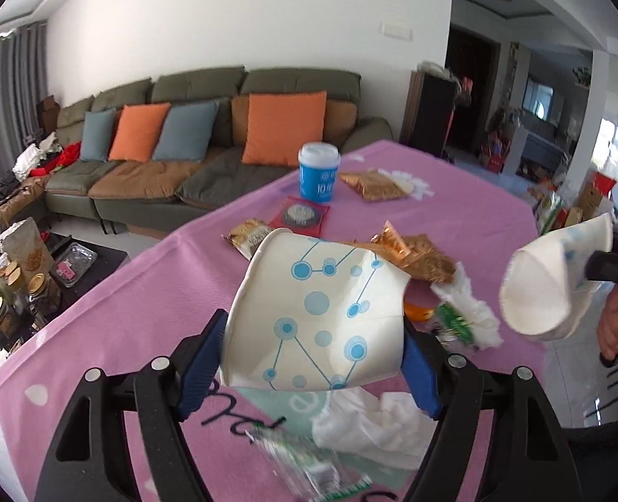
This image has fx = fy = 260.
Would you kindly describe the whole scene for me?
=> A black gripper holds a white item patterned with blue dots over a table with a pink cloth, where wrappers, crumpled white material and a blue cup with a white lid are scattered. Behind it, a green and brown sofa with orange and blue-grey cushions stands against a white wall. Part of another gripper and a person's hand can be seen on the right.
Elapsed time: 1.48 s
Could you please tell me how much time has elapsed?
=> 1.48 s
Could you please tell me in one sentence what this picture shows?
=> A gripper holds a white object with blue dots and lines above a cluttered table in a living room.
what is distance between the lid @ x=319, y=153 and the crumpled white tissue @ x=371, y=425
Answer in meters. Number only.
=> 0.301
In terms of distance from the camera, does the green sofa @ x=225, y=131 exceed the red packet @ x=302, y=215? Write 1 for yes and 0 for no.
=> 1
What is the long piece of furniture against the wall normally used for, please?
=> Sitting and relaxing
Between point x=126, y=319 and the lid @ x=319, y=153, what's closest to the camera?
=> point x=126, y=319
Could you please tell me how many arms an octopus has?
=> Eight
